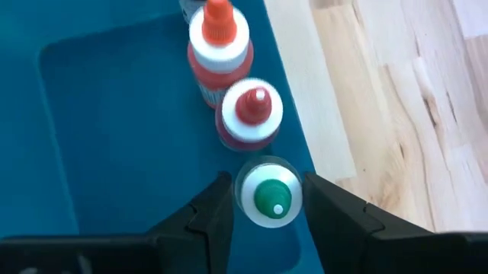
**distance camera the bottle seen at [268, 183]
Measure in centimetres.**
Somewhere near 9.7 centimetres.

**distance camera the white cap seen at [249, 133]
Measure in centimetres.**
Somewhere near 10.8 centimetres.

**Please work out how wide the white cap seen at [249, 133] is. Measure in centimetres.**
About 2.6 centimetres across.

